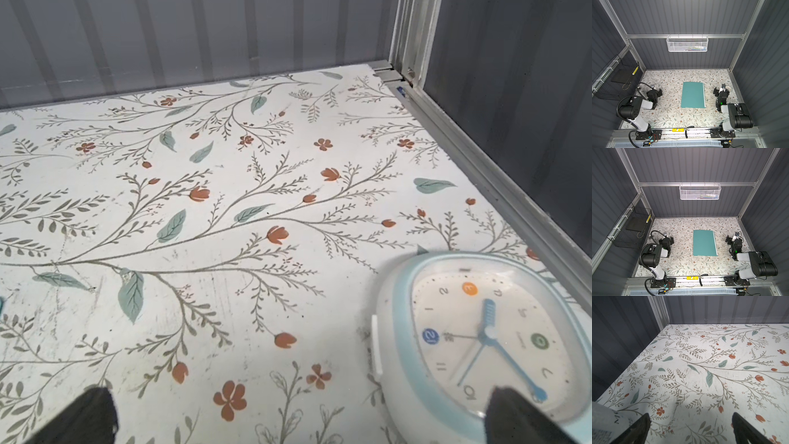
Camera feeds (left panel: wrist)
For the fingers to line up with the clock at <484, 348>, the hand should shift 3.4 inches right.
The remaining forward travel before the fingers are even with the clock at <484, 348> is 2.6 inches.
